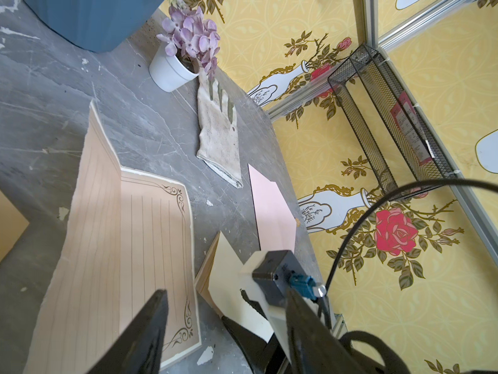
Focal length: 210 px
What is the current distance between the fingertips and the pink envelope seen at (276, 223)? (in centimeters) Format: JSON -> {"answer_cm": 44.3}
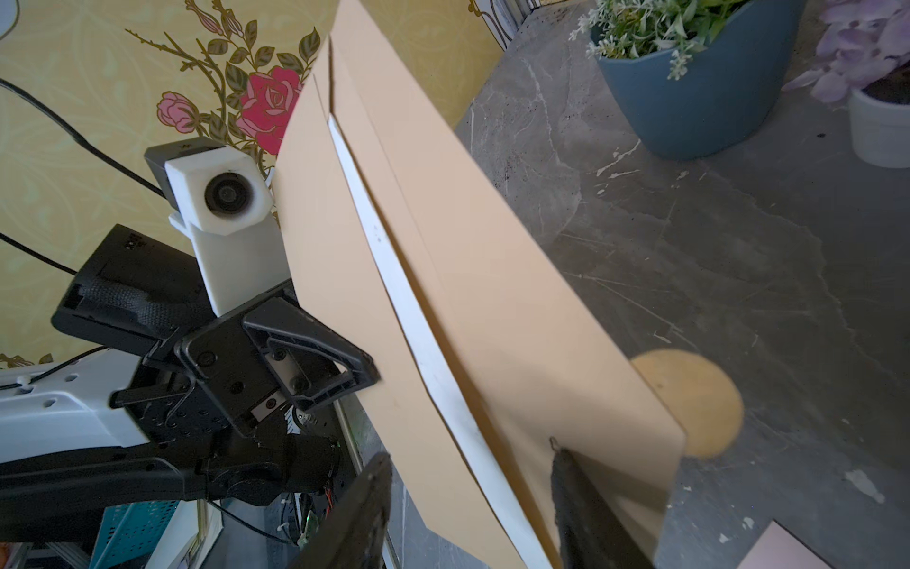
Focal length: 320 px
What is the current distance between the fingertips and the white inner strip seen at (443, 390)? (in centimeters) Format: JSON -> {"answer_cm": 3.1}
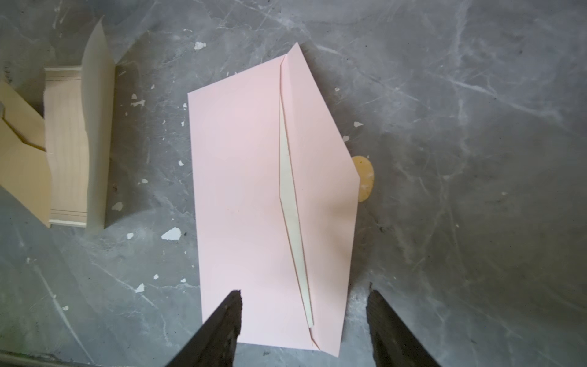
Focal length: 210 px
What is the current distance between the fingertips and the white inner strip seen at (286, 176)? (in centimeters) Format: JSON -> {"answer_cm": 9.4}
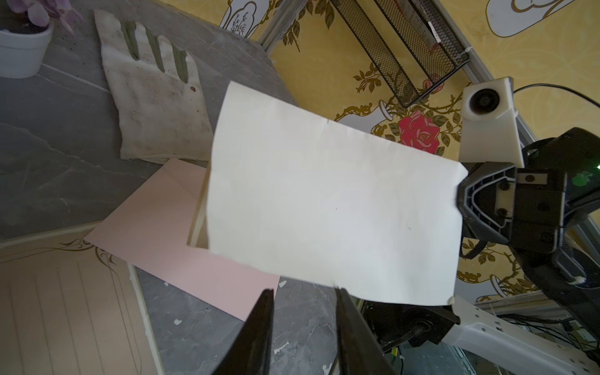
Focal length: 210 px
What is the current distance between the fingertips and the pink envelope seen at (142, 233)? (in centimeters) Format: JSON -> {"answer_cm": 22.0}
